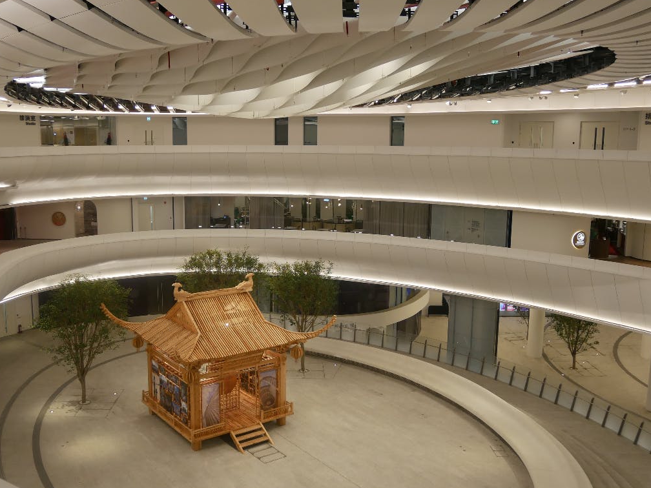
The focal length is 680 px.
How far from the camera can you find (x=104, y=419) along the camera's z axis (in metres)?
20.7

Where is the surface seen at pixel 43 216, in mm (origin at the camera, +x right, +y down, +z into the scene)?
(-14473, -1411, 33874)

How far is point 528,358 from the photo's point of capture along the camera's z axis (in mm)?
30719

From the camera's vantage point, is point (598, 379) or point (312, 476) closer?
point (312, 476)

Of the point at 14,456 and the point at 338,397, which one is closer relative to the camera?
the point at 14,456

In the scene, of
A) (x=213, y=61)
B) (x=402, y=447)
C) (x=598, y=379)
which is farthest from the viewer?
(x=598, y=379)

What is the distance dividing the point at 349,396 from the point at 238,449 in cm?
538

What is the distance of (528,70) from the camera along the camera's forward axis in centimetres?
2082

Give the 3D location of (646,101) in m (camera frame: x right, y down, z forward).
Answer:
(11.59, -5.19, 25.46)

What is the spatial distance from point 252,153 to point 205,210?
200 inches

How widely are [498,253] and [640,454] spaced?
7.86 meters

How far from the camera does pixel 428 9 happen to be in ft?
31.4

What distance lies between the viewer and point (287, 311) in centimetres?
2716

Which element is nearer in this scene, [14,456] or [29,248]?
[14,456]

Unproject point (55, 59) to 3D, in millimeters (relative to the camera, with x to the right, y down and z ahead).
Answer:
(-5176, -3548, 12656)

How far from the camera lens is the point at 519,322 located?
121 ft

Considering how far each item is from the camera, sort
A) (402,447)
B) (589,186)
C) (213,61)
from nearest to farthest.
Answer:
(213,61) < (402,447) < (589,186)

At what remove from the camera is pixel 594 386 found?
27446mm

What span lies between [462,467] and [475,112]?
16.7 metres

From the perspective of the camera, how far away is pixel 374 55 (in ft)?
55.6

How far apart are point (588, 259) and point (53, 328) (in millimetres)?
17581

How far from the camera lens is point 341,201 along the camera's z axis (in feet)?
109

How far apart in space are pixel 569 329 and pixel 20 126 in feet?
85.6
